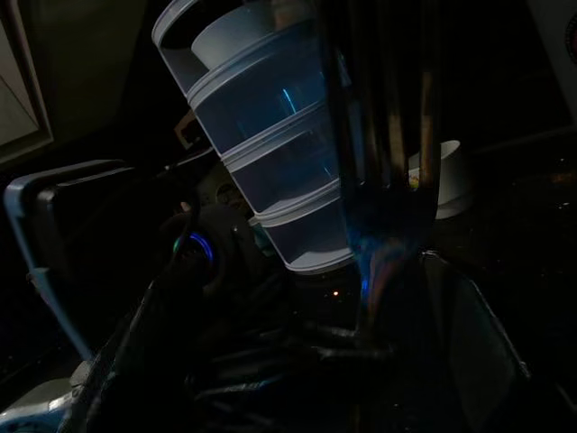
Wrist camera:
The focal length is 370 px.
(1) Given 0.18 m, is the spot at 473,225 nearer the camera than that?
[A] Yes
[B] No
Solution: B
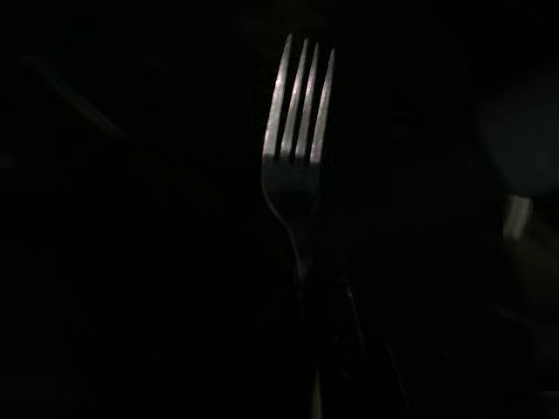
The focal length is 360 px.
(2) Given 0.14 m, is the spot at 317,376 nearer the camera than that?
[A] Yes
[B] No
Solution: A
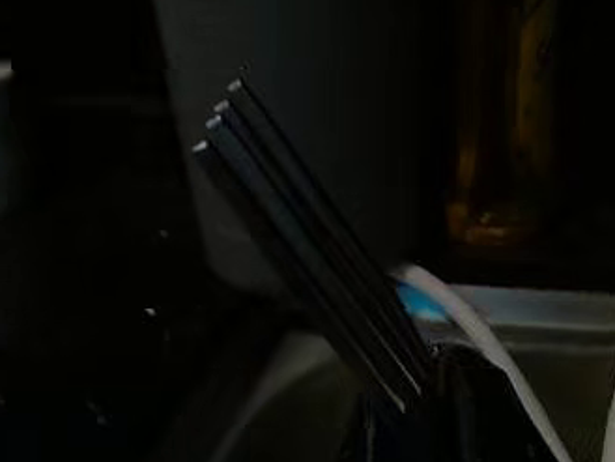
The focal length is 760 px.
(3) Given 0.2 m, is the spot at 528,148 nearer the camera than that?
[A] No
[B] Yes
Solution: A
